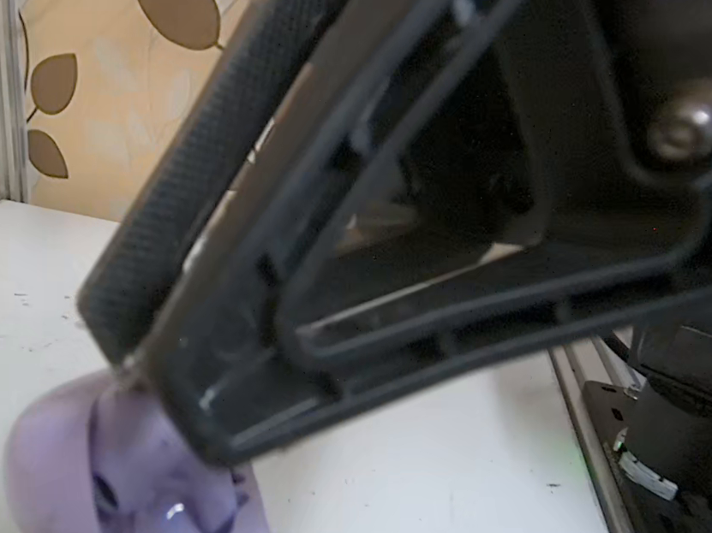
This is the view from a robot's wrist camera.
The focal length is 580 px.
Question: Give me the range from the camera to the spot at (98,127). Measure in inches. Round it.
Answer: Estimated at 30 in.

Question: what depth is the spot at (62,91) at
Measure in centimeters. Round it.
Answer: It's 74 cm away.

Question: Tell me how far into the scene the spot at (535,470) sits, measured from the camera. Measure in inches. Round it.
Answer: I'd estimate 18 in.

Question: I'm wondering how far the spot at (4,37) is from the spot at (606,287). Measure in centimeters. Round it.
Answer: Roughly 86 cm.

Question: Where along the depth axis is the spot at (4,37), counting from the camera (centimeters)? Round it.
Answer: It's about 70 cm away.

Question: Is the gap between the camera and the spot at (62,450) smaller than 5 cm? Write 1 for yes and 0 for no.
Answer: 0

